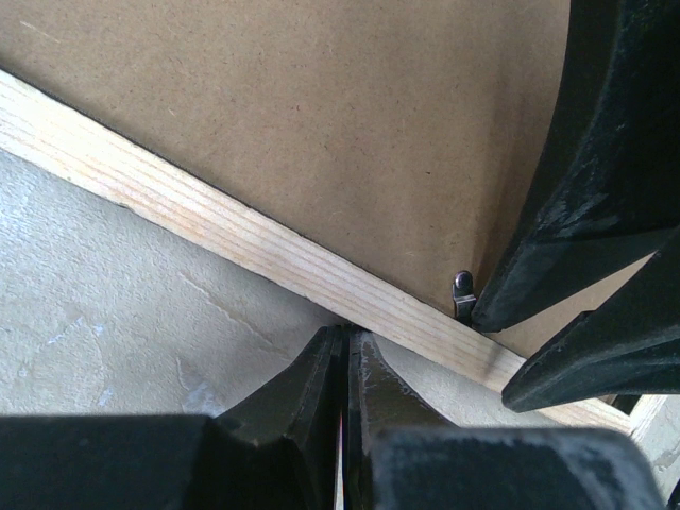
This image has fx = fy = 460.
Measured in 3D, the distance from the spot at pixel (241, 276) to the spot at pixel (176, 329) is 24 mm.
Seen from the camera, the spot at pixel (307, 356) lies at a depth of 112 mm.
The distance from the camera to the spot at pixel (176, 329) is 137 mm.
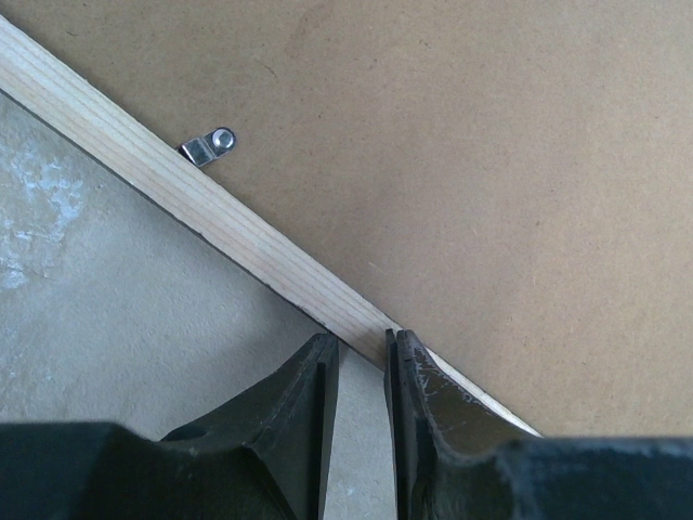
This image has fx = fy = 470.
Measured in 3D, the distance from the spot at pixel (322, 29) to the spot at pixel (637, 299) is 172 mm.
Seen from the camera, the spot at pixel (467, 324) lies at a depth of 170 mm.
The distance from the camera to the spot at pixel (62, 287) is 139 mm.
